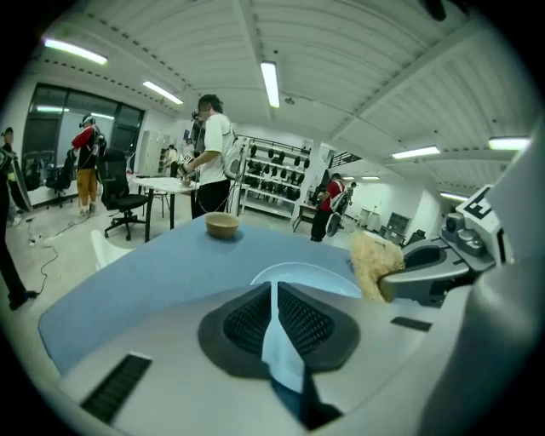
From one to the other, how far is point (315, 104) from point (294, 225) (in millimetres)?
2695

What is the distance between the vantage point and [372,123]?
1.839 metres

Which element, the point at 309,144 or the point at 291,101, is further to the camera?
the point at 309,144

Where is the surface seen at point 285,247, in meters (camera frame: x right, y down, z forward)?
(0.045, 0.098, 0.420)

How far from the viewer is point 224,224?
40.9 centimetres

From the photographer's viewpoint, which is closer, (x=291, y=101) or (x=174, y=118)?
(x=291, y=101)

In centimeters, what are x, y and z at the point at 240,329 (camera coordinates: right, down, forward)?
(-1.9, 6.7, 6.2)

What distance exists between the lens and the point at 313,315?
6.2 cm

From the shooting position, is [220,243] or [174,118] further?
[174,118]

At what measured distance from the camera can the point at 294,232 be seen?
2.724 m

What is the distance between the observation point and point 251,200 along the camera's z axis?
11.606 ft

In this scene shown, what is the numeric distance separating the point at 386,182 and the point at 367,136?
2.357 m

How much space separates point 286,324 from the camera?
0.088 meters

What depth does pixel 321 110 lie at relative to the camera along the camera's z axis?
213.3 centimetres

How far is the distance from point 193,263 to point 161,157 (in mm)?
4691

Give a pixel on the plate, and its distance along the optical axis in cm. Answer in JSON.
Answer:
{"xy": [311, 277], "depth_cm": 27.1}

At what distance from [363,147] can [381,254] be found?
14.125 ft

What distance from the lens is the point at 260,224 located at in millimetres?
2685
